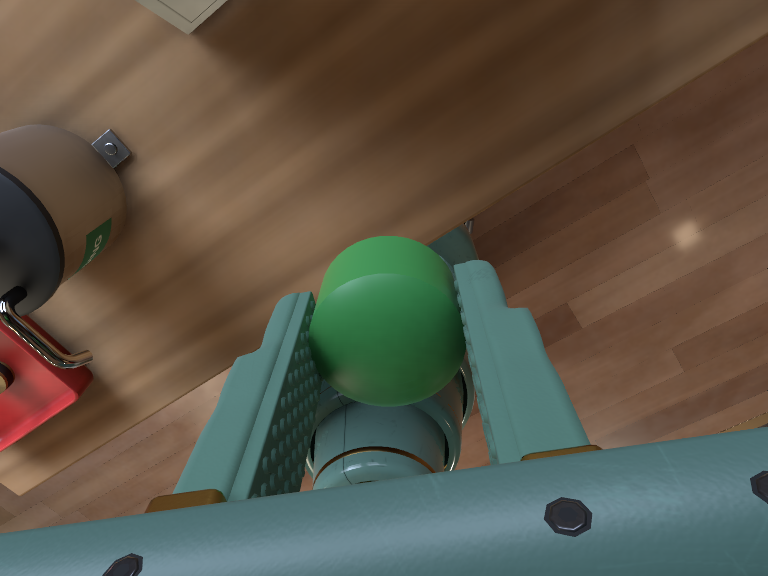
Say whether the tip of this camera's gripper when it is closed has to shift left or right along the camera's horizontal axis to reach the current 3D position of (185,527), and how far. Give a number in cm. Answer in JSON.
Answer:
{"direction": "left", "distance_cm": 2.6}

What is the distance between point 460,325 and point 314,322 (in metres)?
0.036

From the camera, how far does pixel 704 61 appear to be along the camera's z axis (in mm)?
399

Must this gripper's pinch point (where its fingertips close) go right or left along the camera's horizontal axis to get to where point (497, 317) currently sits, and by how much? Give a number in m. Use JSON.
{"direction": "right", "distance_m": 0.023}

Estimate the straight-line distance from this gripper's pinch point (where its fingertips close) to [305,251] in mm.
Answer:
334

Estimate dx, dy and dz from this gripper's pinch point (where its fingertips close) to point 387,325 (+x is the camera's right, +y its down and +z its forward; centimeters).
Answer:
(-0.1, 0.3, -2.6)

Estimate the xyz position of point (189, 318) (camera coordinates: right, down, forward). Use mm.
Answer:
(-187, 29, 512)

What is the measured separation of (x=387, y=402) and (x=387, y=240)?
43 mm

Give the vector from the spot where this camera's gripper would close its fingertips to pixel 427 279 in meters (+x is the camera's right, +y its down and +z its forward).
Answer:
(0.009, -0.008, -0.024)

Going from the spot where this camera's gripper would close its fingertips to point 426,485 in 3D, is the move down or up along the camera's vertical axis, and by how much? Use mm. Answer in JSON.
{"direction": "down", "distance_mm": 18}

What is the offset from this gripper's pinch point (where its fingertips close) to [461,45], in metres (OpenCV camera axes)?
(0.057, -0.187, 0.245)

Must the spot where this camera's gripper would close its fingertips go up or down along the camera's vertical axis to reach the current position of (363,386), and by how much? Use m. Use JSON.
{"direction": "down", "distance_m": 0.019}

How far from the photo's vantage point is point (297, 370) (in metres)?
0.122

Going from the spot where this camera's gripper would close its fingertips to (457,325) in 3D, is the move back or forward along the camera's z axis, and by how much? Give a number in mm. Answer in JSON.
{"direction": "back", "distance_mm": 23}

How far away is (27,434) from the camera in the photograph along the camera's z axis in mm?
585

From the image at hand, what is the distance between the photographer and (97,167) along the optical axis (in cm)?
42.5

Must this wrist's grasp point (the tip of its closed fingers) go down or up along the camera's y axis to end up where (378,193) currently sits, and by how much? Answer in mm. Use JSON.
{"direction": "up", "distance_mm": 86}

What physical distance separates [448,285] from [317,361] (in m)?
0.039

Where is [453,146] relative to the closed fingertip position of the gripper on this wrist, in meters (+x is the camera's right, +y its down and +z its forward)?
(0.055, -0.121, 0.279)

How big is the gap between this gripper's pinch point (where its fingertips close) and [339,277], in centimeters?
2.5
